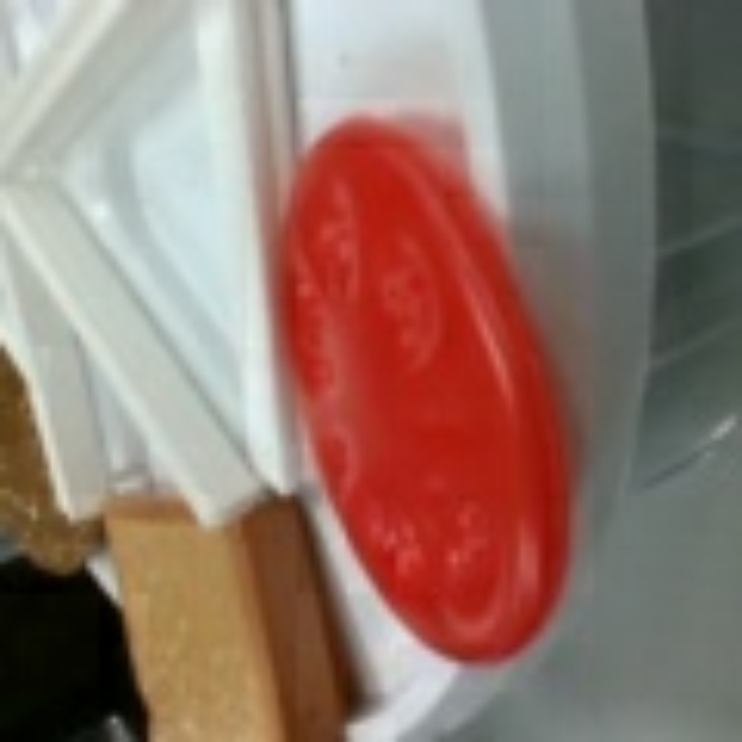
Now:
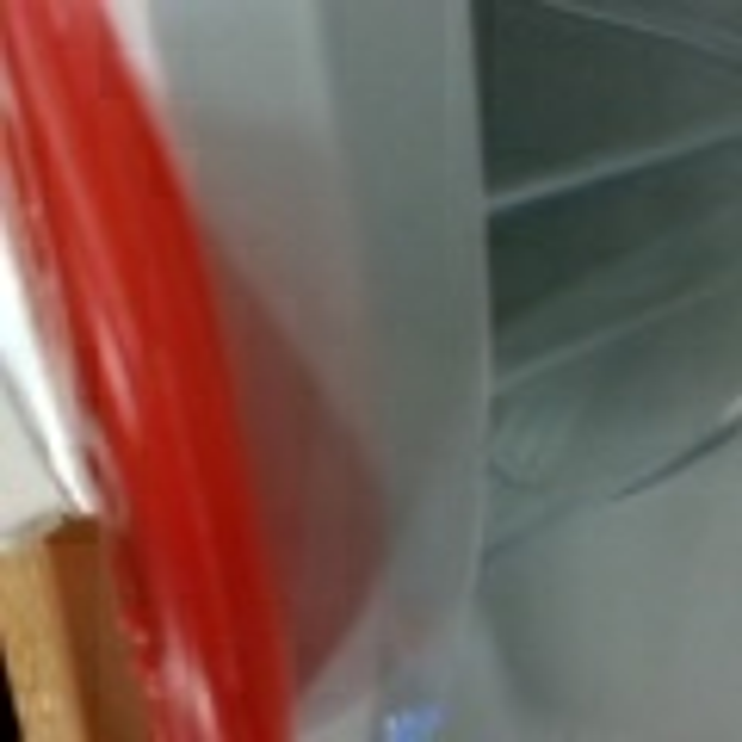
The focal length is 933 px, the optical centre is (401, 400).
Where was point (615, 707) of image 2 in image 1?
[633, 668]
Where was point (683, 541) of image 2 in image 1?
[691, 521]
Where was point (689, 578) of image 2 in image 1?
[696, 551]
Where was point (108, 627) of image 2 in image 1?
[284, 585]
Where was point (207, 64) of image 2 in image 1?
[529, 204]
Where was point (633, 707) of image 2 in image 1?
[649, 666]
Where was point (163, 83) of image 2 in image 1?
[508, 214]
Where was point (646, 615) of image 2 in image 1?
[660, 586]
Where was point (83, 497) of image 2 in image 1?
[285, 481]
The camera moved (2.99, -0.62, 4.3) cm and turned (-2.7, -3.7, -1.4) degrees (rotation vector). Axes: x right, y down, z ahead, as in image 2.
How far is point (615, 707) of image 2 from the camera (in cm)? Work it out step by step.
Same point in image 1: (633, 668)
Lens distortion: small
Corrected for the turn = (633, 668) rotated by (2.7, 3.7, 1.4) degrees = (689, 632)
Shift in y = 632 - 707 = -75 px
Pixels from centre = 632 - 400 = 232 px
Depth = (focal length × move down - pixels from centre × move ahead) / shift = (933 × (-0.62) - 232 × 4.3) / (-75) = (-578.46 - 997.6) / (-75) = -1576.06 / (-75) = 21.0 cm
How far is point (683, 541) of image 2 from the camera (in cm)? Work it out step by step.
Same point in image 1: (691, 521)
Lens distortion: small
Corrected for the turn = (691, 521) rotated by (2.7, 3.7, 1.4) degrees = (754, 487)
Shift in x = 754 - 683 = 71 px
Pixels from centre = 754 - 401 = 353 px
Depth = (focal length × move right - pixels from centre × move ahead) / shift = (933 × 2.99 - 353 × 4.3) / 71 = (2789.67 - 1517.9) / 71 = 1271.77 / 71 = 17.9 cm
